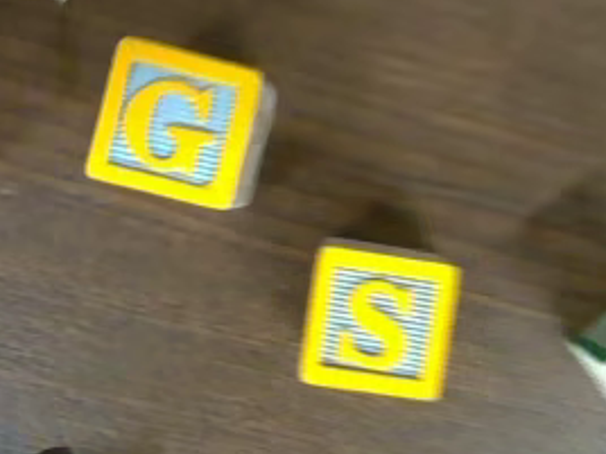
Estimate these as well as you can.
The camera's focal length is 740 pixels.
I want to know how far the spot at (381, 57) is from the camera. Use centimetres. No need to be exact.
Roughly 19cm.
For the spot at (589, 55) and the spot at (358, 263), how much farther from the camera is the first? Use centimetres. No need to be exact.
I'd say 3cm.
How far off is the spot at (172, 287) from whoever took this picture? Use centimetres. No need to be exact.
20cm from the camera.
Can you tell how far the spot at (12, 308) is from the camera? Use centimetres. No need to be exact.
Roughly 20cm from the viewpoint.
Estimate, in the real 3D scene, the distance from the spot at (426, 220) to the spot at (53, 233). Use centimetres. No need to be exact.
About 9cm.
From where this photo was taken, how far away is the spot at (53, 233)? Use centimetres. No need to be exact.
Looks like 20cm.
